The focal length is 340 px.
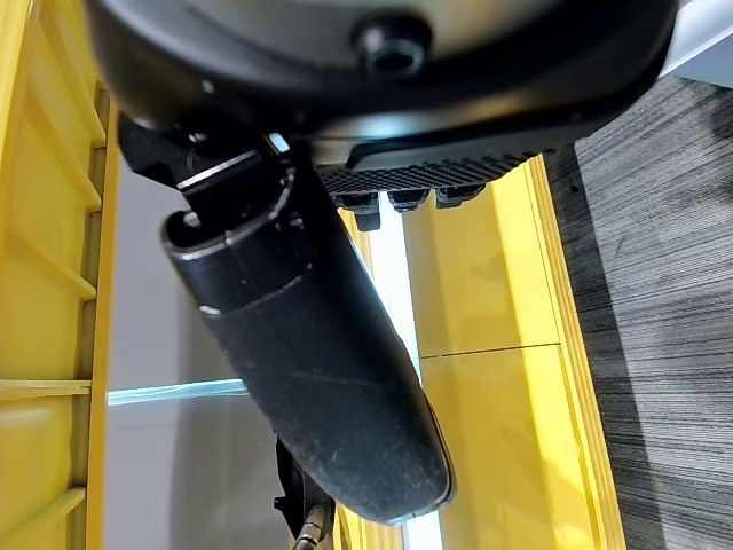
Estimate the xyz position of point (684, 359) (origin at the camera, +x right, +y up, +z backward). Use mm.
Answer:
(555, -132, -592)

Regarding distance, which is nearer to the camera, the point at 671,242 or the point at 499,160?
the point at 499,160

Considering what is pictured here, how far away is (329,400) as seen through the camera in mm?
76

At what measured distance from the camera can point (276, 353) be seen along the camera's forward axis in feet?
0.225

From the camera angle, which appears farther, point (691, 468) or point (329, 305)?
point (691, 468)

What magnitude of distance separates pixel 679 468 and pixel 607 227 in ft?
1.507

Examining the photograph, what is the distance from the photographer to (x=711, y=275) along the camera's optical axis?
560 mm

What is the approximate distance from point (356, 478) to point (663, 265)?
0.770 m

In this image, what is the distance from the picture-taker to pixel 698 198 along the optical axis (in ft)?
1.894

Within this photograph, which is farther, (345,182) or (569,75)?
(345,182)

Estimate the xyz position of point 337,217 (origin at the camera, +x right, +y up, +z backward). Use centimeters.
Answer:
(-0.5, 1.3, -6.8)

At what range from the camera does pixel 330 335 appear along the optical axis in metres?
0.071

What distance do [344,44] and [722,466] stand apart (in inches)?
32.35

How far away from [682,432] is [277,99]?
2.735ft

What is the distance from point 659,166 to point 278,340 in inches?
32.56

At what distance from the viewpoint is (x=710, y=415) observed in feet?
1.814

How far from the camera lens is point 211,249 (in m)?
0.057

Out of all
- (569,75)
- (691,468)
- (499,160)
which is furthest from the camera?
(691,468)

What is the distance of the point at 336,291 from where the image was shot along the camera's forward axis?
7.0 centimetres

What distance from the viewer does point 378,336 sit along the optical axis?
7.8cm

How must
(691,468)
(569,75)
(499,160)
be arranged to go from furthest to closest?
(691,468) > (499,160) > (569,75)

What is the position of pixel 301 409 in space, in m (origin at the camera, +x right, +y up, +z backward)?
(-0.014, -0.027, -0.075)

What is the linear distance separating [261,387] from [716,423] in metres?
0.785
